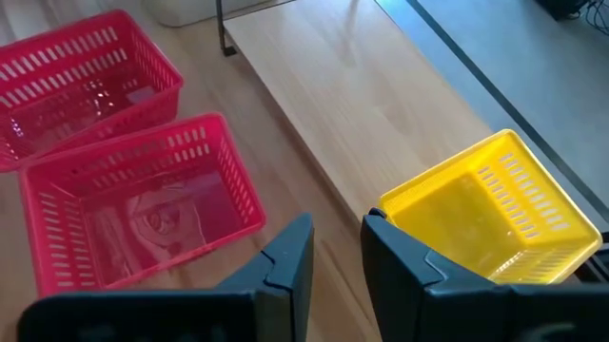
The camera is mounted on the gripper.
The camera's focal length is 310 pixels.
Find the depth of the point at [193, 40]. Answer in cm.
37 centimetres
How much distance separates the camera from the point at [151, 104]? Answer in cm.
28 centimetres
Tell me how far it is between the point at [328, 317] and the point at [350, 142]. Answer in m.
0.17 metres
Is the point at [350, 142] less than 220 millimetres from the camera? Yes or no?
no
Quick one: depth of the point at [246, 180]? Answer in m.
0.25 metres
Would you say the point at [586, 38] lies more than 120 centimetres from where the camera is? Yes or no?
yes
